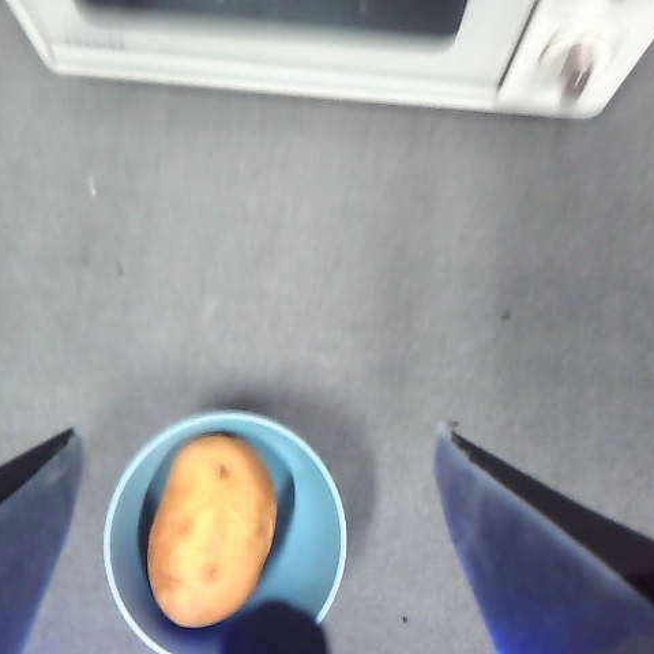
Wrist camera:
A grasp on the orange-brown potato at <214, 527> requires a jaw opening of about 61 millimetres.
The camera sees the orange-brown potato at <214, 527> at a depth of 296 millimetres.
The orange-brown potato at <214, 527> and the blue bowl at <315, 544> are 60 millimetres apart.
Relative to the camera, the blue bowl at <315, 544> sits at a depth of 323 millimetres.
